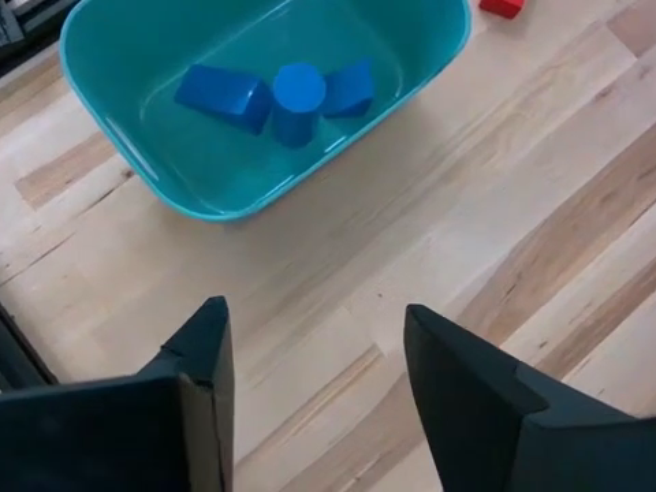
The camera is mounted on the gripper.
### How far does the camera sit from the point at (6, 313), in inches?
10.9 inches

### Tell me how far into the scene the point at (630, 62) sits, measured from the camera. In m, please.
0.347 meters

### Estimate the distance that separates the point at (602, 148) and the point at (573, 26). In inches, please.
3.9 inches

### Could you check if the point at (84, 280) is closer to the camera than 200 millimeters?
no

